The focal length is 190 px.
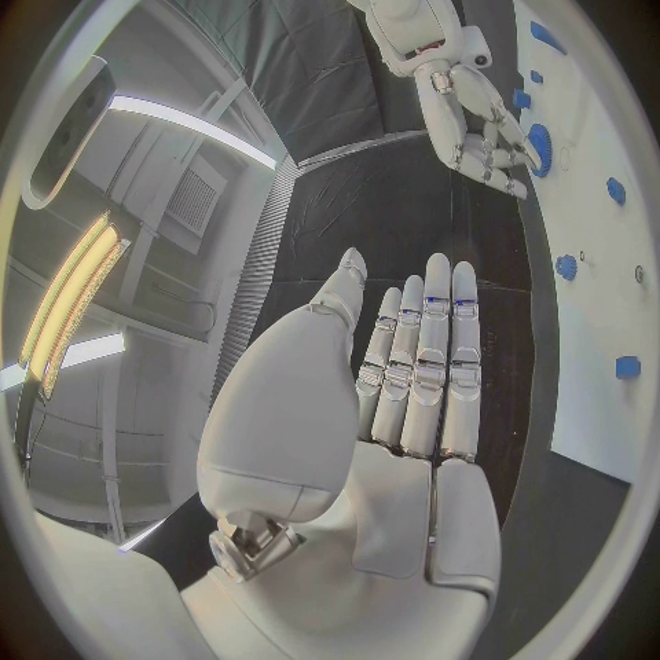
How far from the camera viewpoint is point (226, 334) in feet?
4.345

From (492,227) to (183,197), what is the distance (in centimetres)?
227.5

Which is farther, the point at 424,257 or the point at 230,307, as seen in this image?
the point at 230,307

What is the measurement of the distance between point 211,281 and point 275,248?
85.9cm

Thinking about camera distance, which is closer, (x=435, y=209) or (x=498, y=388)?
(x=498, y=388)

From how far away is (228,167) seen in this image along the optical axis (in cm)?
165.5

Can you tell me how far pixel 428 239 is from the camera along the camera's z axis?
0.657 meters

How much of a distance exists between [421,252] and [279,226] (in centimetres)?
99.5

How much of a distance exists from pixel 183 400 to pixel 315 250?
1.548 m

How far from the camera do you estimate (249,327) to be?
115.9cm

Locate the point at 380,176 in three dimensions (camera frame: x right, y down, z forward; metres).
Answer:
(0.250, -0.675, 0.853)

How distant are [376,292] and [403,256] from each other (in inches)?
6.49

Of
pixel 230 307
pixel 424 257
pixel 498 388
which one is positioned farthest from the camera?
pixel 230 307

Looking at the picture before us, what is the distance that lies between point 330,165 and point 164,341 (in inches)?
69.28

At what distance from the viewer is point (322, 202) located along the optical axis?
104.3 cm

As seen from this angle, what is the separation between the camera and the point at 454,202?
614 millimetres

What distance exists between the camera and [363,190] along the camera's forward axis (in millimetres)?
892

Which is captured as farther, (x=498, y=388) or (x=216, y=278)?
(x=216, y=278)

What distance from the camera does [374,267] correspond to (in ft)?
2.526

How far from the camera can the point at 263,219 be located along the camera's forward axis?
140.7cm

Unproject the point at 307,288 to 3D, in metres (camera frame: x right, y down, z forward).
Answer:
(-0.134, -0.191, 0.953)

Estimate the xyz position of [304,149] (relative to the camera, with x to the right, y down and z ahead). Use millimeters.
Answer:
(-212, -1094, 1122)

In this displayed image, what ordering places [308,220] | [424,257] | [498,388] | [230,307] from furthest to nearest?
[230,307] > [308,220] > [424,257] > [498,388]
